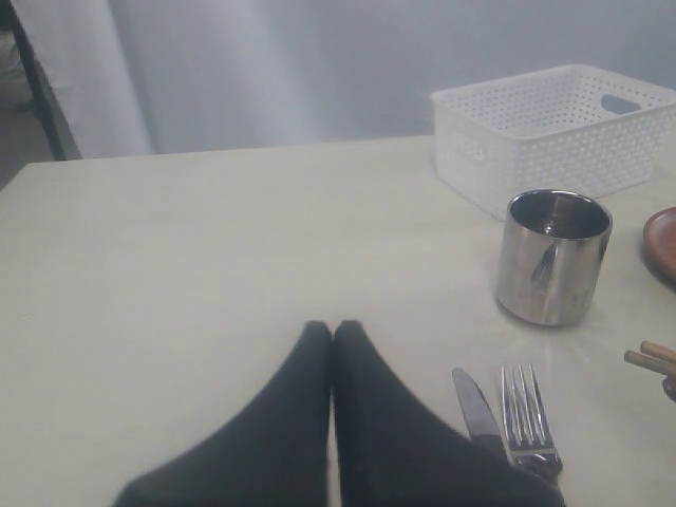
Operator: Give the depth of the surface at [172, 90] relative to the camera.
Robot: The depth is 78.0 centimetres.
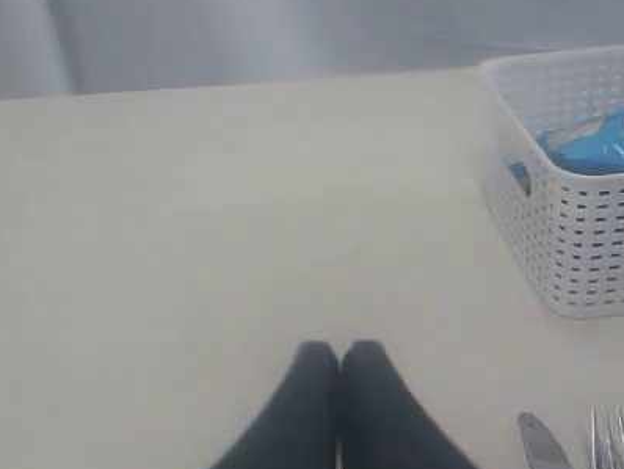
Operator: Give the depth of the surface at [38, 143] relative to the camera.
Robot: The depth is 60.2 centimetres.
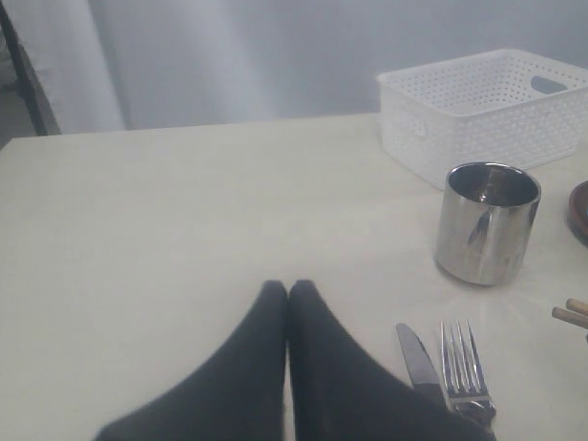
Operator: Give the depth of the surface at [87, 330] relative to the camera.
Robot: The depth is 37.3 centimetres.
